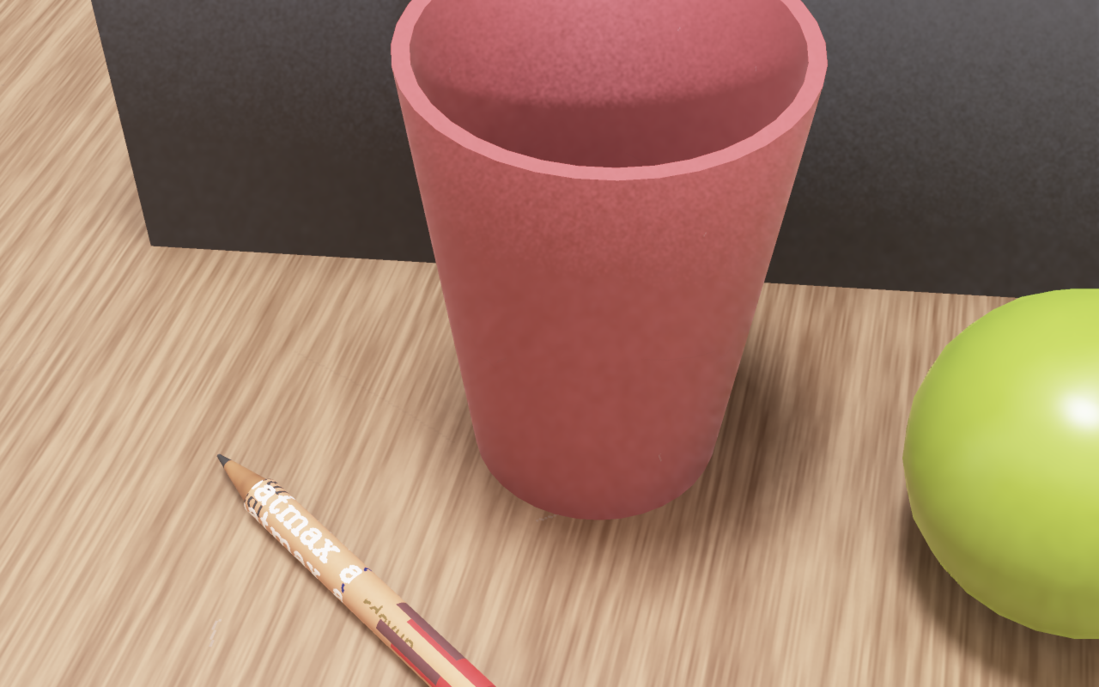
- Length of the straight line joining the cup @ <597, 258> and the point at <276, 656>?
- 3.8 inches
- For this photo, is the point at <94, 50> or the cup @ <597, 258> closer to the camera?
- the cup @ <597, 258>
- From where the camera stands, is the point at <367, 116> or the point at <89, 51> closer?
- the point at <367, 116>
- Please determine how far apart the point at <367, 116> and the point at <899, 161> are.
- 4.4 inches
